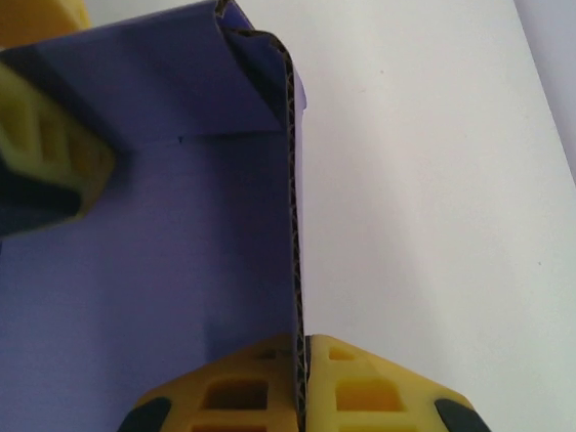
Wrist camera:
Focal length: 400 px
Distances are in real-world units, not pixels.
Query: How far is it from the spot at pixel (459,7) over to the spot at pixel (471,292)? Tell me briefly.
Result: Somewhere around 23.8 centimetres.
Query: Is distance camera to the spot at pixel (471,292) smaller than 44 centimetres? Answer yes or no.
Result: yes
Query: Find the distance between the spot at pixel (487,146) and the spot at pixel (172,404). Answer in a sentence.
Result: I'd say 30.7 centimetres.
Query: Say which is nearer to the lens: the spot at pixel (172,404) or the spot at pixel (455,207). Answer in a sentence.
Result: The spot at pixel (172,404) is the nearer one.
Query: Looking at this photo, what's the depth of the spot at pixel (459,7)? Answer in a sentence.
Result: I'd say 32.7 centimetres.
